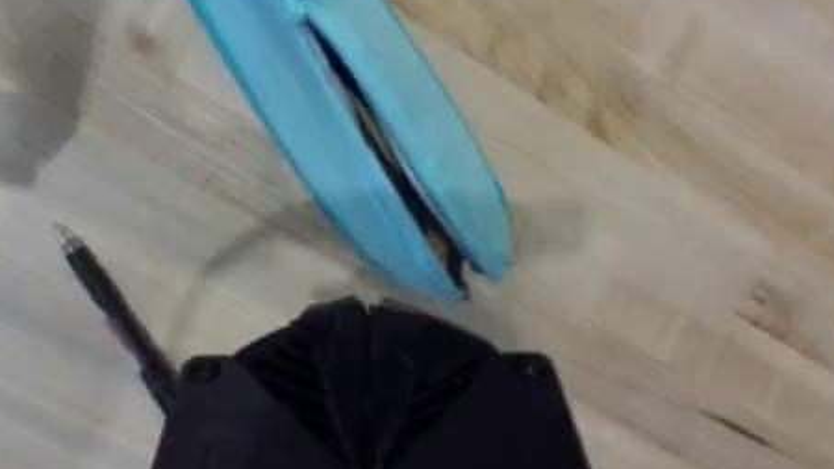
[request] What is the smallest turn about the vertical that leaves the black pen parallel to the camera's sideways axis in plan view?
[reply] 61 degrees
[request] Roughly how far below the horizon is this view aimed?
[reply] 80 degrees
